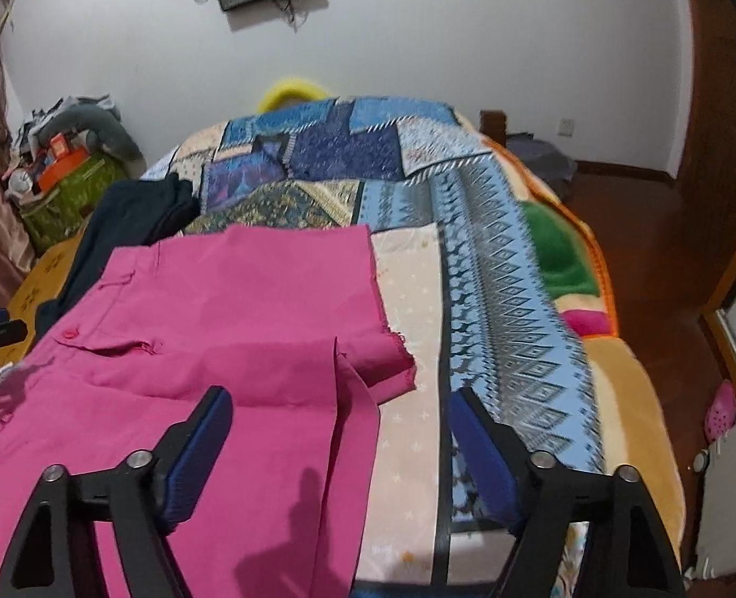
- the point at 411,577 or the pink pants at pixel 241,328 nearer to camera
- It's the point at 411,577.
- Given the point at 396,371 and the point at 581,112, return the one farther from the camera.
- Looks like the point at 581,112.
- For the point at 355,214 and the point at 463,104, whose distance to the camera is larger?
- The point at 463,104, I'd say.
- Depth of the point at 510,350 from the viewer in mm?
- 186 millimeters or so.
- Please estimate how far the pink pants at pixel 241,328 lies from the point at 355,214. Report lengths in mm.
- Close to 187 millimeters.
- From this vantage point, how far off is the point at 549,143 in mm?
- Estimated at 1336 millimeters.
